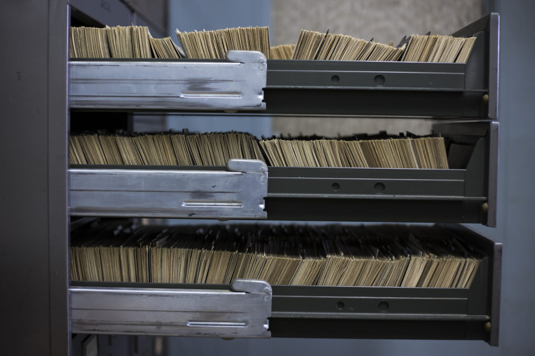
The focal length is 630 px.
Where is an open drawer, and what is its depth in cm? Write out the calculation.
Pixel: (298, 308)
Opposite edges: (73, 311), (497, 302)
Size in pixels = √((497 − 73)² + (311 − 302)²) = 424 px
True size ≈ 60.0 cm
Distance = focal length × true size / size in pixels = 630 × 60.0 / 424 = 89.2 cm
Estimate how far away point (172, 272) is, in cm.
92.3
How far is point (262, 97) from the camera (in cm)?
87.3
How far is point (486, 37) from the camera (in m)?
0.873
